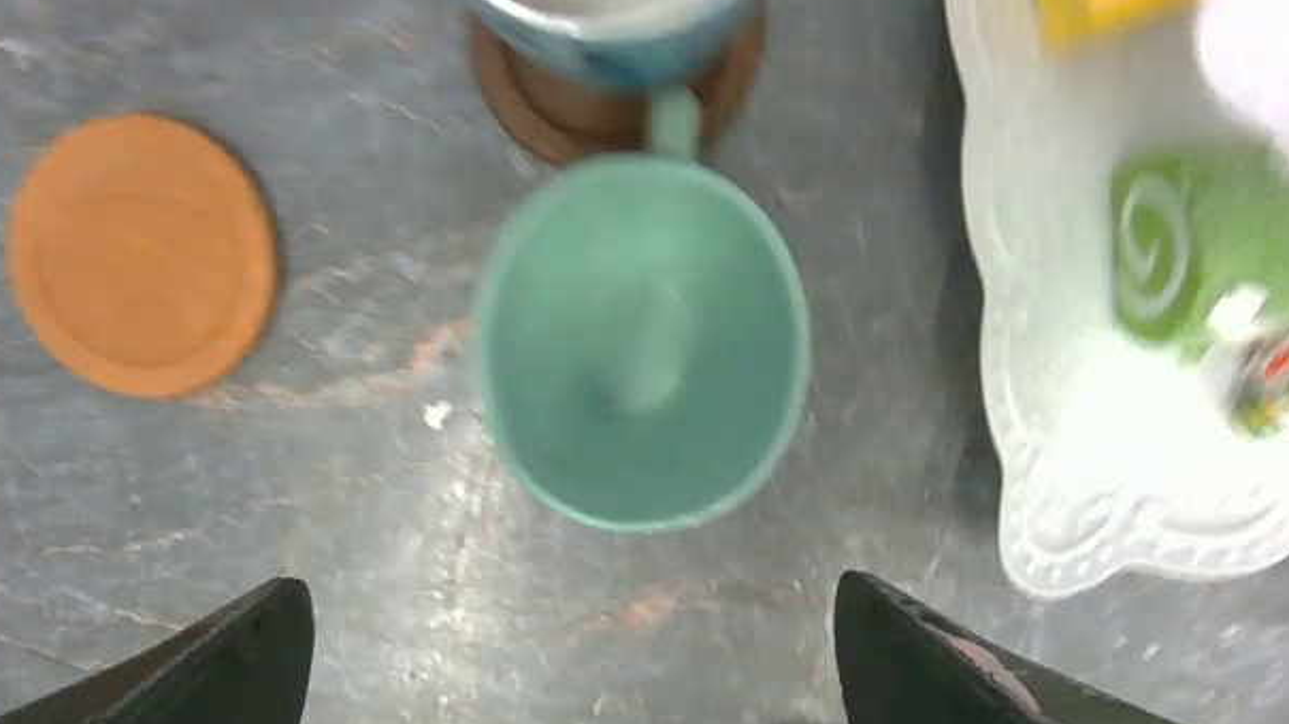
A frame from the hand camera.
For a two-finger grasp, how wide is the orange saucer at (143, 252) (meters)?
About 0.090 meters.
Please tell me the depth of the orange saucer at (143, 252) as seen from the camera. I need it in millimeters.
Somewhere near 297 millimeters.
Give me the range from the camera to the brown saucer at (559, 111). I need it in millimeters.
283 millimeters from the camera.
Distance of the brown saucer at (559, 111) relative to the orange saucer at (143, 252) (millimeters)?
They're about 141 millimeters apart.
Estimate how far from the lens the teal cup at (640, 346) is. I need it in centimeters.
The depth is 29.9 centimeters.
